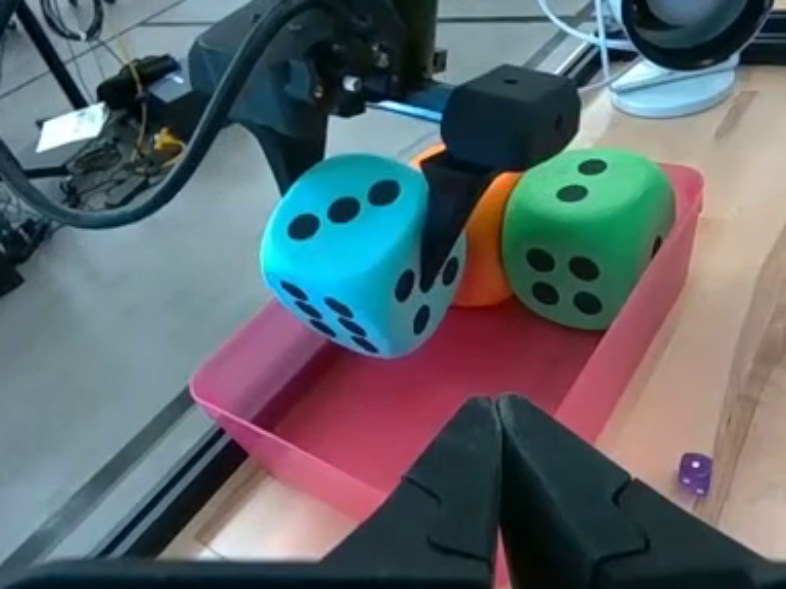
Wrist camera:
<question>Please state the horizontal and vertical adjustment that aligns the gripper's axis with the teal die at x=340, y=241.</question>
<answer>left by 5.4 cm, down by 2.1 cm</answer>
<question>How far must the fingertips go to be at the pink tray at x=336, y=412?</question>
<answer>29.4 cm</answer>
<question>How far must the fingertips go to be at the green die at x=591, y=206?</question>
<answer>25.9 cm</answer>
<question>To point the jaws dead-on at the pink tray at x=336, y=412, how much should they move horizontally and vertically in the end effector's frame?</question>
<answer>left by 6.9 cm, down by 13.9 cm</answer>
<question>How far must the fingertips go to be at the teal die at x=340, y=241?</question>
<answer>20.3 cm</answer>
